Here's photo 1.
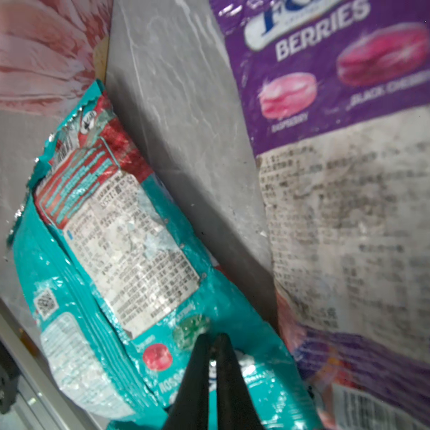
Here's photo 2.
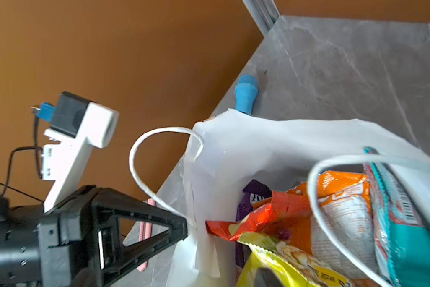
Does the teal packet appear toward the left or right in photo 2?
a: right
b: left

a

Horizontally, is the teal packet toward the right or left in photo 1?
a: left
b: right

a

